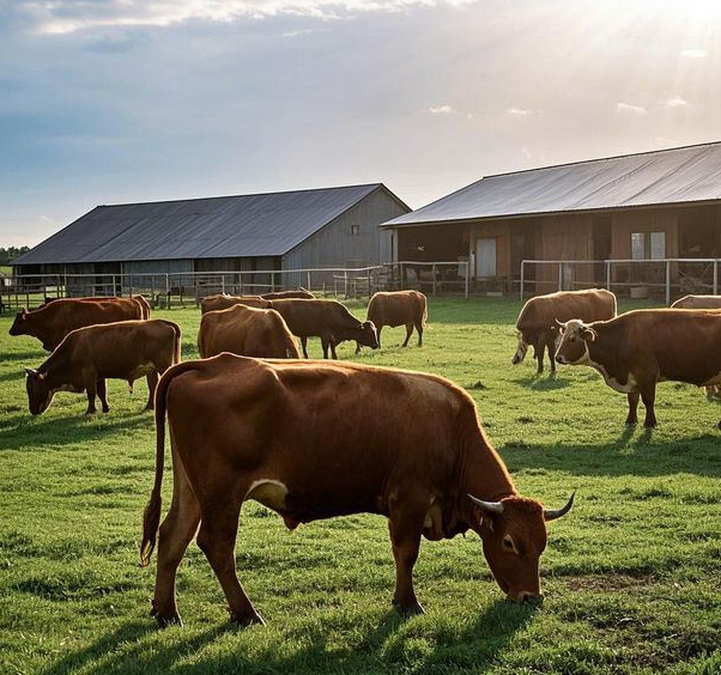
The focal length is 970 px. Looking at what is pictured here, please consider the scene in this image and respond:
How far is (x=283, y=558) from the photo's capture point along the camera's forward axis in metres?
7.35

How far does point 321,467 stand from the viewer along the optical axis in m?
5.97

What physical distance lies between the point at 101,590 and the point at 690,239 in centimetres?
3123

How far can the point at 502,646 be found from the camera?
5373 mm

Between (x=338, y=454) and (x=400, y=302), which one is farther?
(x=400, y=302)

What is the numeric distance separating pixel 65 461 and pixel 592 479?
6052mm

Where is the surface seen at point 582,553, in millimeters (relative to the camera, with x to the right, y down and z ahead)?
(1663, 1618, 7254)

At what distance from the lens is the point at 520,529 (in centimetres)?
595

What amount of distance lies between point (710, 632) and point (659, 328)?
8017 mm

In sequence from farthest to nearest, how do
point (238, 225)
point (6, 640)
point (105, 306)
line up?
point (238, 225)
point (105, 306)
point (6, 640)

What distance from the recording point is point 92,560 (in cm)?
731

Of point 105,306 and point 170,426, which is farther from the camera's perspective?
point 105,306

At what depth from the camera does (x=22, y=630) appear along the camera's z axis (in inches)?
233

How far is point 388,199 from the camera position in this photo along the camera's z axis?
5591 centimetres

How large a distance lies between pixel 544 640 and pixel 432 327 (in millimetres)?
22162

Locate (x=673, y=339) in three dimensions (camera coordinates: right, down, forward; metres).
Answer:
(4.18, 0.02, 12.93)

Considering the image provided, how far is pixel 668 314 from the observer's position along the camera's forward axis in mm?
13216

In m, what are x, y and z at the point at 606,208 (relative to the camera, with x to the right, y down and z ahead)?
(8.70, -4.55, 34.25)

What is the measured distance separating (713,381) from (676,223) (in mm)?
22231

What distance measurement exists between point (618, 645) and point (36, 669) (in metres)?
3.19

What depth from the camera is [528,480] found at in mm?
9921

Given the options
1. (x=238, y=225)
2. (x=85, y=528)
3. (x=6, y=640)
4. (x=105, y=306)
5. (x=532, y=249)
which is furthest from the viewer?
(x=238, y=225)

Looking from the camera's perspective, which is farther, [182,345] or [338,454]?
[182,345]
